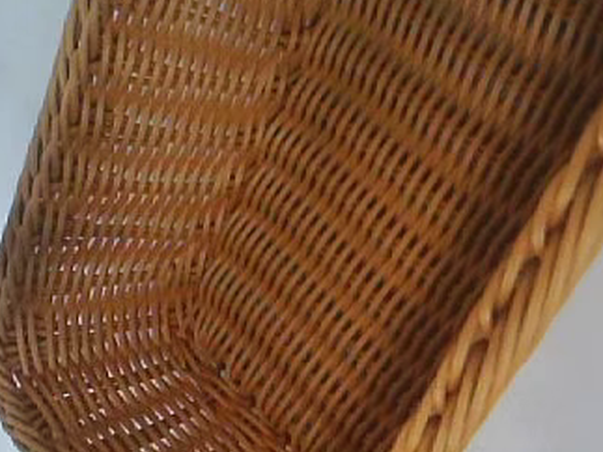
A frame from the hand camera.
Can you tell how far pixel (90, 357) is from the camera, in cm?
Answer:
37.4
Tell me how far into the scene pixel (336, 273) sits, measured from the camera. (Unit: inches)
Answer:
13.7
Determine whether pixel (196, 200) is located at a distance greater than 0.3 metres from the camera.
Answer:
Yes
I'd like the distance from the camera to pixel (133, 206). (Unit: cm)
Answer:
35.8
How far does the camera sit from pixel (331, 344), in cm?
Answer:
35.1
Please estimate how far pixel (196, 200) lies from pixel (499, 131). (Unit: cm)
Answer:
12.2
